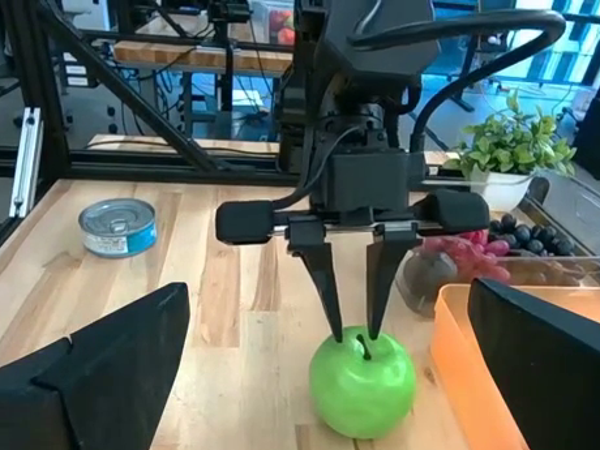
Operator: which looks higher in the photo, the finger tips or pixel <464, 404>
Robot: The finger tips
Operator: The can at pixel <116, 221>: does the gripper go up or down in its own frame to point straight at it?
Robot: Down
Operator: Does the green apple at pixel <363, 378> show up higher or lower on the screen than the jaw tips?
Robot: Lower
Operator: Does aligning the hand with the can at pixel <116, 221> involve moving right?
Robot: No
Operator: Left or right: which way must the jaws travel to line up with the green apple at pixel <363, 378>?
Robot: Right
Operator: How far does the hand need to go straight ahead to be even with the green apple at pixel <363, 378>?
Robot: 14.2 cm
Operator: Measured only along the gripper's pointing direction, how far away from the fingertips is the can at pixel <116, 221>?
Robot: 36.9 cm
